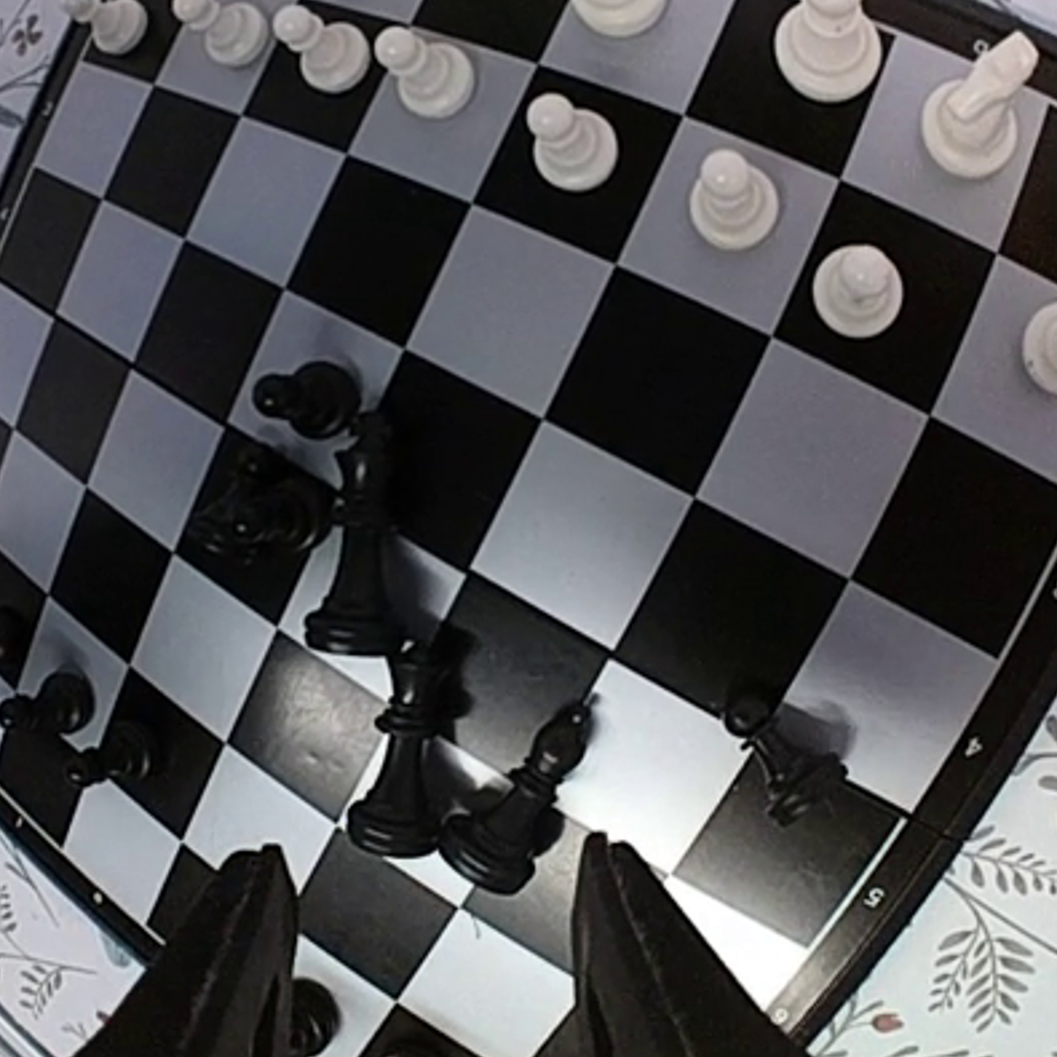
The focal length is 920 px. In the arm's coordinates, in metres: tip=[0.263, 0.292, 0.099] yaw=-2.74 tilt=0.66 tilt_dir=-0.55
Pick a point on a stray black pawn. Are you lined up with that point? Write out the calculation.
Stray black pawn: at (801, 780)
Spot straight below the gripper: (583, 736)
Error right in the picture ≈ 0.039 m
Error up in the picture ≈ -0.005 m
Picture right, in the arm's axes = (cos(yaw), sin(yaw)) = (cos(-2.74), sin(-2.74)) = (-0.920, -0.391)
Picture up, in the arm's axes = (-sin(yaw), cos(yaw)) = (0.391, -0.920)
Move = error right * picture right + error up * picture up = 0.039 * (-0.920, -0.391) + (-0.005) * (0.391, -0.920) = (-0.038, -0.011) m
New position = tip + move = (0.263, 0.292) + (-0.038, -0.011) = (0.225, 0.281) m
Distance to move = sqrt((-0.038)^2 + (-0.011)^2) = 0.040 m
Lined up (within 0.02 m)? 0.040 >= 0.02, so no
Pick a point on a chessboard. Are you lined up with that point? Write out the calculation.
Chessboard: at (675, 493)
Spot straight below the gripper: (583, 736)
Error right in the picture ≈ 0.016 m
Error up in the picture ≈ 0.043 m
Picture right, in the arm's axes = (cos(yaw), sin(yaw)) = (cos(-2.74), sin(-2.74)) = (-0.920, -0.391)
Picture up, in the arm's axes = (-sin(yaw), cos(yaw)) = (0.391, -0.920)
Move = error right * picture right + error up * picture up = 0.016 * (-0.920, -0.391) + 0.043 * (0.391, -0.920) = (0.002, -0.046) m
New position = tip + move = (0.263, 0.292) + (0.002, -0.046) = (0.265, 0.246) m
Distance to move = sqrt(0.002^2 + (-0.046)^2) = 0.046 m
Lined up (within 0.02 m)? 0.046 >= 0.02, so no
